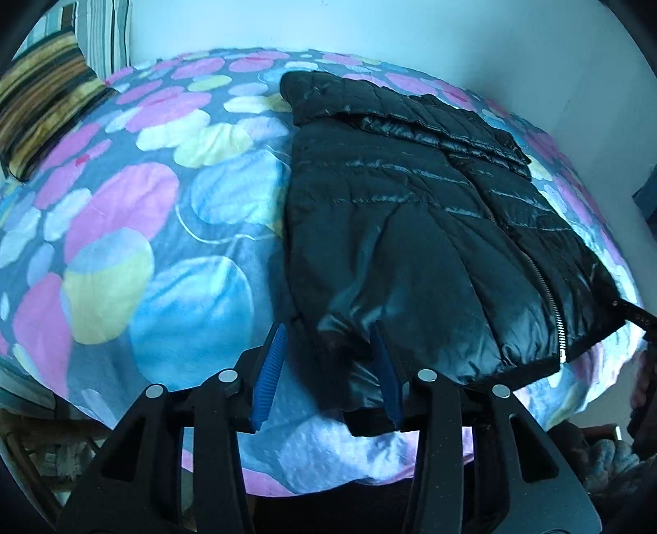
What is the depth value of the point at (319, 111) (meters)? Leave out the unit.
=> 0.275
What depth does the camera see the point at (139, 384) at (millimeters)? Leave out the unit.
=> 114
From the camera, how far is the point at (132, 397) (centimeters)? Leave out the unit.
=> 10.8
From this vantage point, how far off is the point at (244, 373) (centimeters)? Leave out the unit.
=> 7.8
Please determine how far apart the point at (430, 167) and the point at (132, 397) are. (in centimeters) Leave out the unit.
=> 33.0
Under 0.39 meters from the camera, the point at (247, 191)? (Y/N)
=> Y
